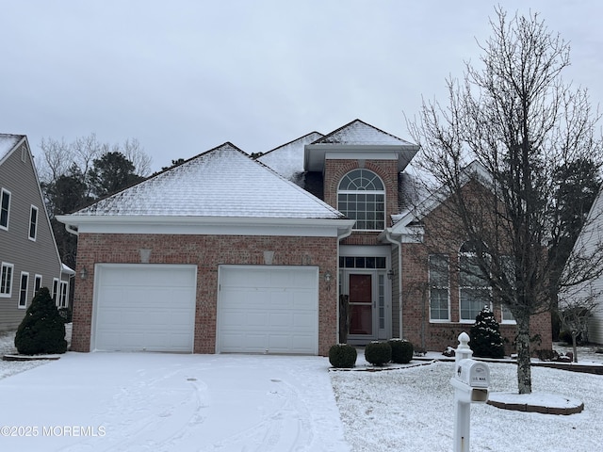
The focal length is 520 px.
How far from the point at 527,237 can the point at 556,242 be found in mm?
644

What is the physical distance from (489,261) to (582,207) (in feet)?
5.35

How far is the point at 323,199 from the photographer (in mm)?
18062

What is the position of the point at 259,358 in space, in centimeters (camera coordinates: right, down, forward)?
(-102, 322, 1264)

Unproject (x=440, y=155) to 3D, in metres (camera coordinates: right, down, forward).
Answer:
(2.33, -1.18, 8.72)

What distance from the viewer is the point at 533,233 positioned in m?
8.05

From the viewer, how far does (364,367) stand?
37.3 feet

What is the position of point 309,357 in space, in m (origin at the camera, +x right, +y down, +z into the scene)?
(0.20, 3.30, 13.02)

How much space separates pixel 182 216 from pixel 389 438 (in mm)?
8809

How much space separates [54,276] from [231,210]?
16423 mm

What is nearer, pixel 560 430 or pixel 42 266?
pixel 560 430

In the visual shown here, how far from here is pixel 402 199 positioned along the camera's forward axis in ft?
56.9

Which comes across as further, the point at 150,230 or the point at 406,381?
the point at 150,230

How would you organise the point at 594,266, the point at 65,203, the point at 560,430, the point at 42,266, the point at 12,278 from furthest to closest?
the point at 65,203
the point at 42,266
the point at 12,278
the point at 594,266
the point at 560,430

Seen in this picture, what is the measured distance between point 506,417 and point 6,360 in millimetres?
10727

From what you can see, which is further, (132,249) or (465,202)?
(132,249)

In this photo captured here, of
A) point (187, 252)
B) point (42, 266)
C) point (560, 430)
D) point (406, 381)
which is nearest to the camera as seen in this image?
point (560, 430)

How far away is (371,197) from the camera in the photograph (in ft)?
57.2

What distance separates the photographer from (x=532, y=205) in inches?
314

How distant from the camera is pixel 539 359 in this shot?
542 inches

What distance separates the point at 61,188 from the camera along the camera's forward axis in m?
35.6

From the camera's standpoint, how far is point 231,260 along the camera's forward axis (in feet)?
44.4

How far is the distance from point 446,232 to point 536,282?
1777mm
